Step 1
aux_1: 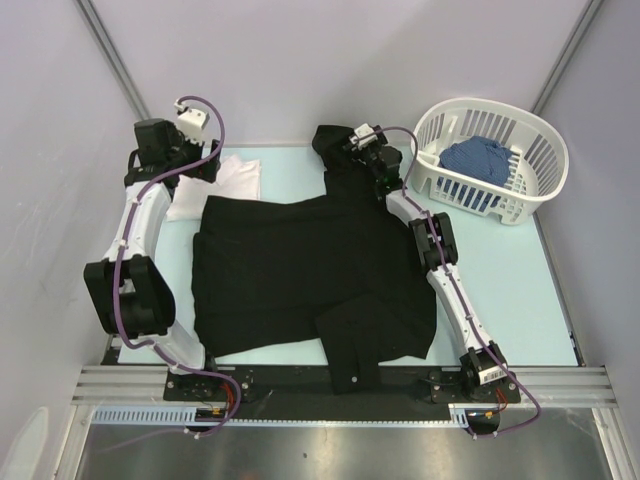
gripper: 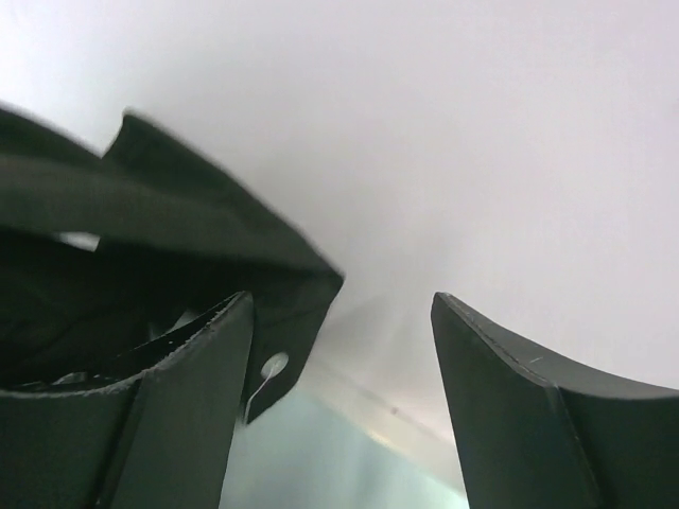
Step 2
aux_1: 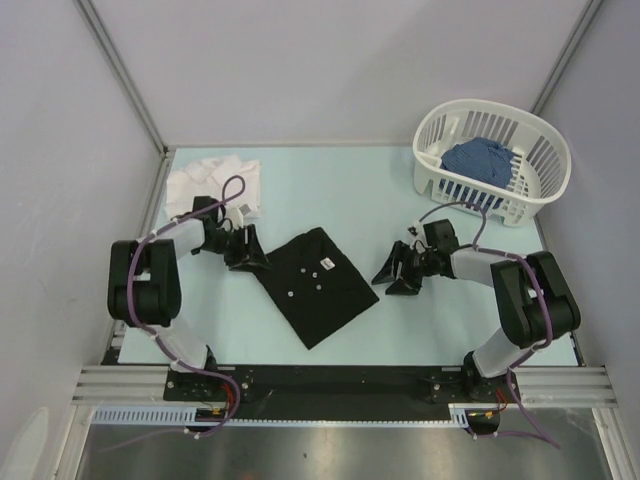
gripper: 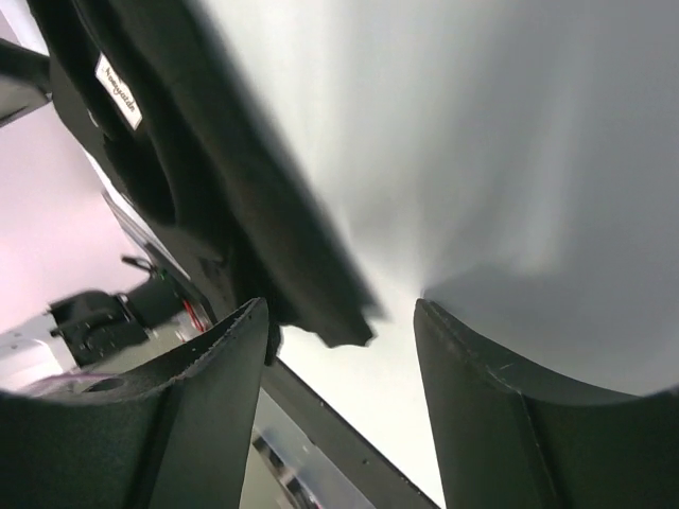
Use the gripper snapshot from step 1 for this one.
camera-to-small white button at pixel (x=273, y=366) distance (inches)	6.6
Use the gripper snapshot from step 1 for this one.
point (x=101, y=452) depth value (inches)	2.4
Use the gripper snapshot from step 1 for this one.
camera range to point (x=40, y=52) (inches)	8.0
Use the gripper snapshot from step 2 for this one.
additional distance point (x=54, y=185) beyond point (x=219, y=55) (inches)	19.8
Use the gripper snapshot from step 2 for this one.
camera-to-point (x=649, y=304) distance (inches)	3.6
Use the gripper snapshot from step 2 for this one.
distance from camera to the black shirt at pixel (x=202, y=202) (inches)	8.0
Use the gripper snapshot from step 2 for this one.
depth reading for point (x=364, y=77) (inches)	4.8
